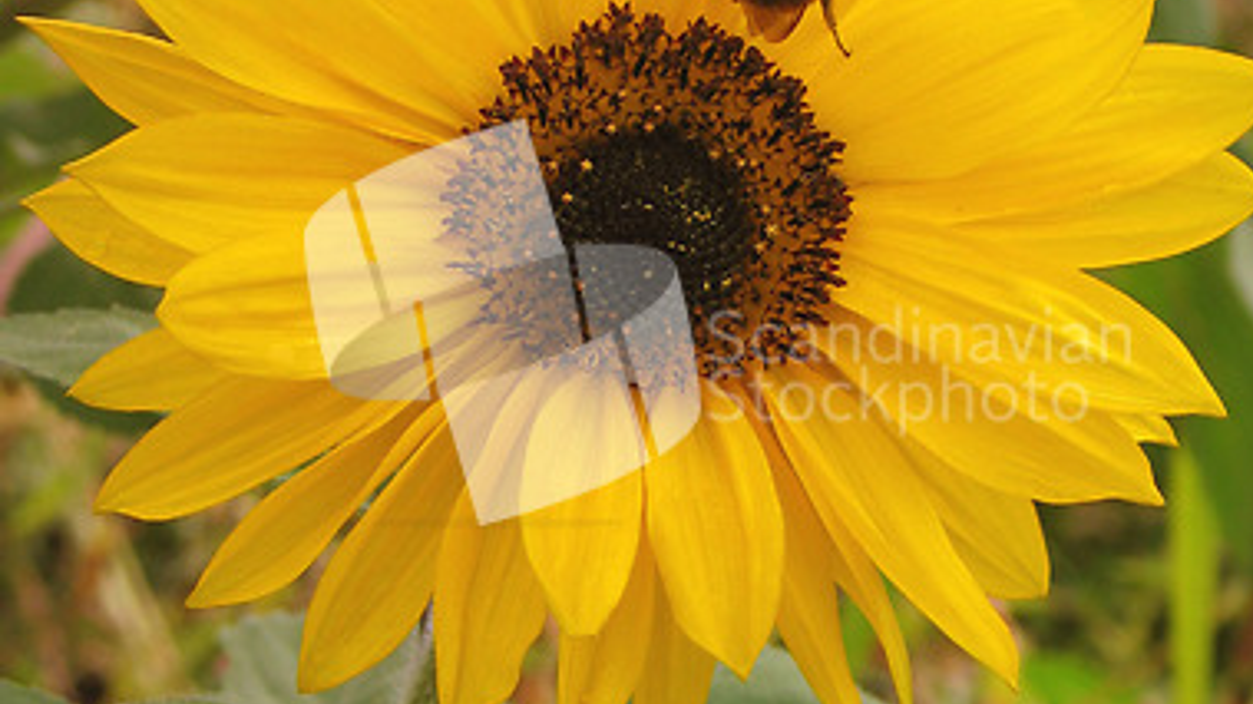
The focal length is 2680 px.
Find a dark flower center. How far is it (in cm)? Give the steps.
Position in the image: (692, 173)
Opposite edges: (563, 44), (824, 309)
Size in pixels = sqrt((824 - 563)^2 + (309 - 44)^2) = 372 px
Real size ≈ 3.2 cm
Distance from the camera = focal length * real size / size in pixels = 2680 * 3.2 / 372 = 23.1 cm
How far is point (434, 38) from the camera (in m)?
0.215
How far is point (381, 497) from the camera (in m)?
0.204
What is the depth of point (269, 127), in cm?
20.6
